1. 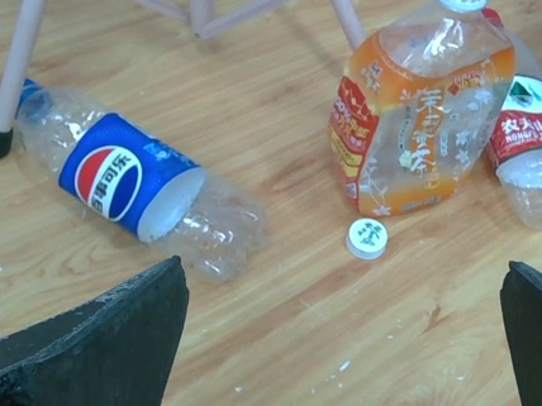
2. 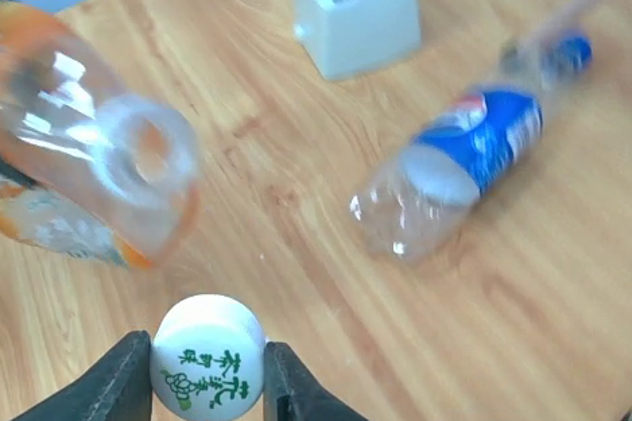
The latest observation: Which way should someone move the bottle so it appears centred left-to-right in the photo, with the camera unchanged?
left
